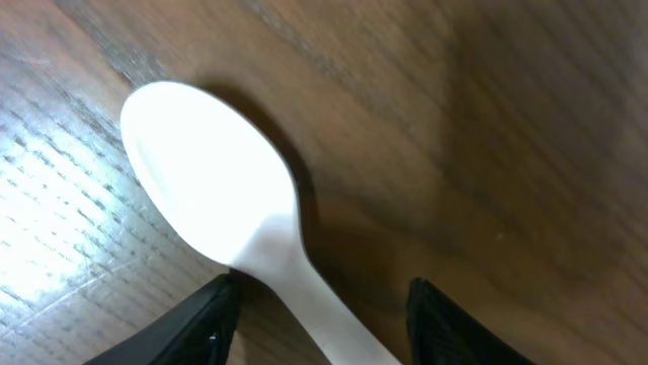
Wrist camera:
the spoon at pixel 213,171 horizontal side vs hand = Left
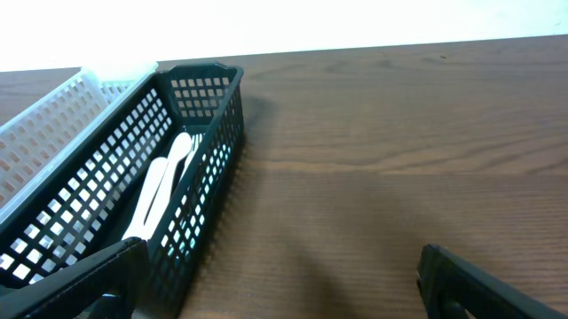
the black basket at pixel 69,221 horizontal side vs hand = Left
